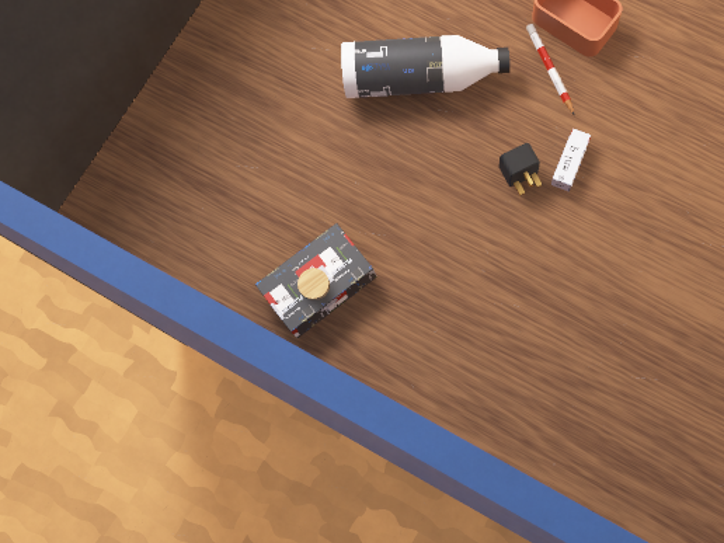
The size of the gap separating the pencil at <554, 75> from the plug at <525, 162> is 73 millimeters.
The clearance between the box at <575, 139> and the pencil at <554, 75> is 24 millimeters.
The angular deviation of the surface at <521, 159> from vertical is 89 degrees.
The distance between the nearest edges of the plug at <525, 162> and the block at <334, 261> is 185 millimeters.
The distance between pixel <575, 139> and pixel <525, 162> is 72 millimeters.
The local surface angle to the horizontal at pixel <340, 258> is 0 degrees.
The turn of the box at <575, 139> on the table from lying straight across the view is 66 degrees.
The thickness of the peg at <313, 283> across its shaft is 34 millimeters.
